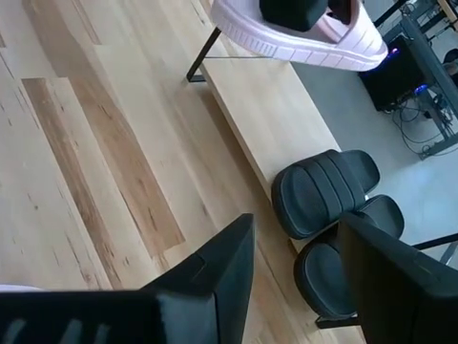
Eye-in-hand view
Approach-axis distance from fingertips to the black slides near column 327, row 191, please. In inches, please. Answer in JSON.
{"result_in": 10.5}
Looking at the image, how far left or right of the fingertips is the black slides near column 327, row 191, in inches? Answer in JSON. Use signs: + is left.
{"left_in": -2.4}
